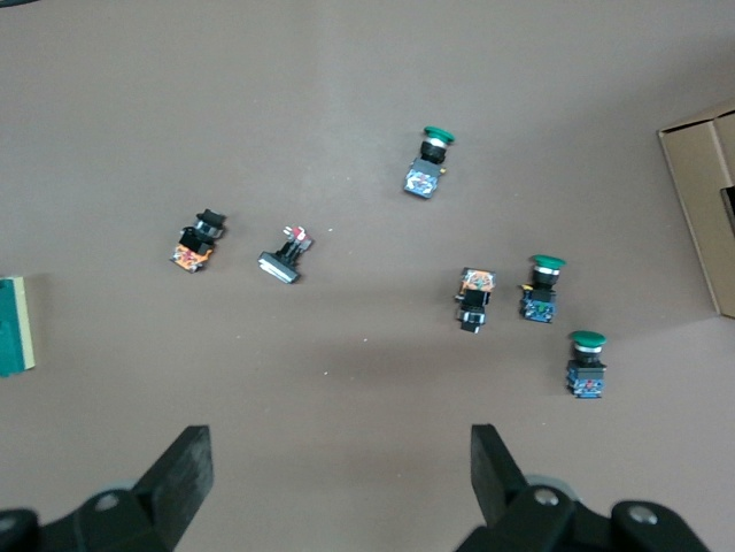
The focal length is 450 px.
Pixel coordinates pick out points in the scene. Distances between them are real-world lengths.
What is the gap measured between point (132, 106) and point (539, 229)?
0.519 m

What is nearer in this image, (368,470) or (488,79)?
(488,79)

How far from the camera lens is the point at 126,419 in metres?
0.588

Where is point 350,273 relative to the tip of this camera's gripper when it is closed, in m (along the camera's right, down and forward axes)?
(-0.014, -0.066, 0.392)

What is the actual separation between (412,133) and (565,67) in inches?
7.65

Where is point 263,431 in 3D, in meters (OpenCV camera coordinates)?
(-0.141, 0.203, 0.585)

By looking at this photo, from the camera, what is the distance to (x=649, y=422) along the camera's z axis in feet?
1.862

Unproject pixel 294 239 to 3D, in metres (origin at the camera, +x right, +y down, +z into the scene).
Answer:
(-0.091, -0.046, 0.532)

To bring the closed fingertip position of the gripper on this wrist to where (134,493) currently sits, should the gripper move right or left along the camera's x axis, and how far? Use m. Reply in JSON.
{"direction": "left", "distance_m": 0.050}

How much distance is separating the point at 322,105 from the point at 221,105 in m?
0.123

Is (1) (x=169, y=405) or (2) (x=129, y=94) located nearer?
(2) (x=129, y=94)

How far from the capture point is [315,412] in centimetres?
57.9

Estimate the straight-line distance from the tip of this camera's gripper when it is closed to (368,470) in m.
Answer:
0.467

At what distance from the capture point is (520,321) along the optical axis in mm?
557

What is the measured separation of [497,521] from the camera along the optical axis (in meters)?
0.098

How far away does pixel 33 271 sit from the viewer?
0.565 meters

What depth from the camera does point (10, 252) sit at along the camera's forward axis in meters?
0.563

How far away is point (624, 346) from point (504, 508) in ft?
1.739

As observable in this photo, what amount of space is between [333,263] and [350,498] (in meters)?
0.316

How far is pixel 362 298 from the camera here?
0.559 metres

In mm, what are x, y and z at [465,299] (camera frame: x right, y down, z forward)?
(115, 26, 536)

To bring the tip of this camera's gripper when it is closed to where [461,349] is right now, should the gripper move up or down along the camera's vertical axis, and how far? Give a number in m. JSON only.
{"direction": "down", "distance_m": 0.030}

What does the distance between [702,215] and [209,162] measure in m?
0.585

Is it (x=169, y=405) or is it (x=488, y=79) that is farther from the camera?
(x=169, y=405)

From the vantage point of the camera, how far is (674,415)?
566 millimetres
